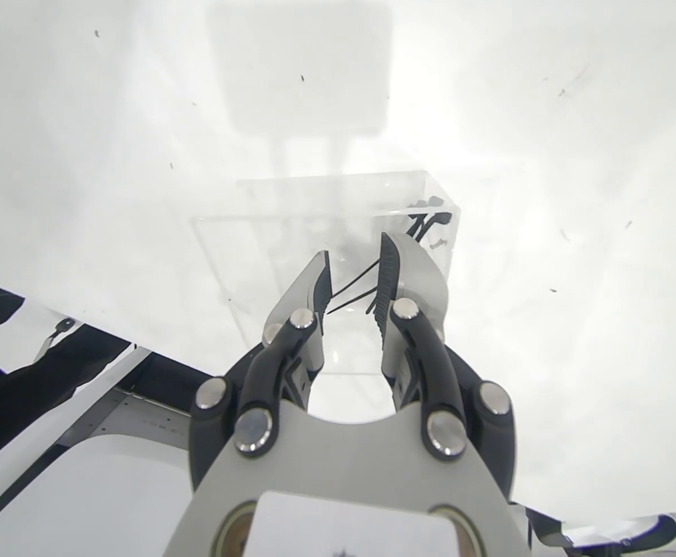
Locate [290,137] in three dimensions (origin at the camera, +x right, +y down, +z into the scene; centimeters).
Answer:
(-2.1, -6.2, 10.5)

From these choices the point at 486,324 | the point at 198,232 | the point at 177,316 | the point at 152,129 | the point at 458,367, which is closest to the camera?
the point at 458,367

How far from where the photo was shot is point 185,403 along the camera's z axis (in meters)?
0.545

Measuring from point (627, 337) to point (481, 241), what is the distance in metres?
0.129

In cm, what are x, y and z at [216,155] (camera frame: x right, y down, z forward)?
(-5.6, -5.7, 11.4)

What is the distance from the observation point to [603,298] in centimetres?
14.1

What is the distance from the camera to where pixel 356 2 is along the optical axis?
7.6cm

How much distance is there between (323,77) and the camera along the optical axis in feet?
0.297

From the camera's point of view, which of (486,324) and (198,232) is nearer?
(198,232)

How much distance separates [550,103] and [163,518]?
15.12 inches

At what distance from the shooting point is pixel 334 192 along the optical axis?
0.389ft

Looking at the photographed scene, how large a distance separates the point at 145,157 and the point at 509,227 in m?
0.179

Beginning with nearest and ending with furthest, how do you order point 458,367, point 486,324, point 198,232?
point 458,367 → point 198,232 → point 486,324

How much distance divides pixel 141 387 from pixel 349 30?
638 millimetres

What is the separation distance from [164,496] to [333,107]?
1.103ft

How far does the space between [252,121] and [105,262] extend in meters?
0.132

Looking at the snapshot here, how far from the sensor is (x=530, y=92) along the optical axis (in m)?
0.086

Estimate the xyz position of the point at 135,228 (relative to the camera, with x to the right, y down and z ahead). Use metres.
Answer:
(-0.111, -0.029, 0.144)

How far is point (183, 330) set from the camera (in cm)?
19.5

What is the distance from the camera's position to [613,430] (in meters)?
0.226

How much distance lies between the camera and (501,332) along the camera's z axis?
0.165m

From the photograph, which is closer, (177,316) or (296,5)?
(296,5)
